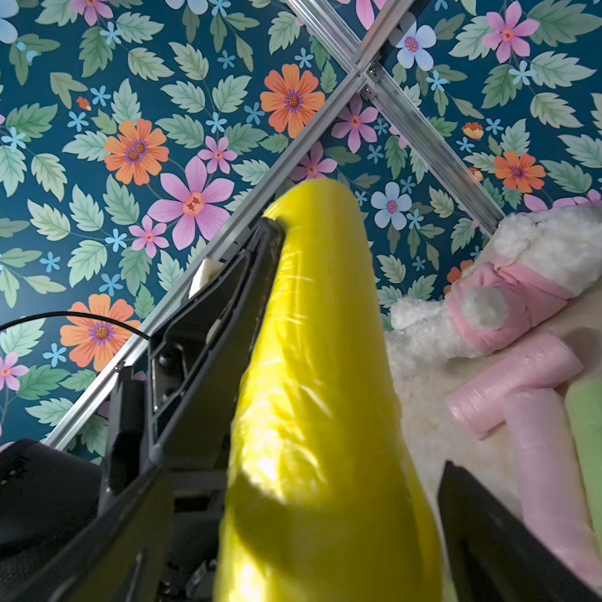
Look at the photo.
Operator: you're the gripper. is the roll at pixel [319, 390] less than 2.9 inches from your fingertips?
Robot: yes
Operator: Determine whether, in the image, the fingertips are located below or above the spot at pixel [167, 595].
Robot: above
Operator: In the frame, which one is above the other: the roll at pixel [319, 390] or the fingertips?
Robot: the roll at pixel [319, 390]
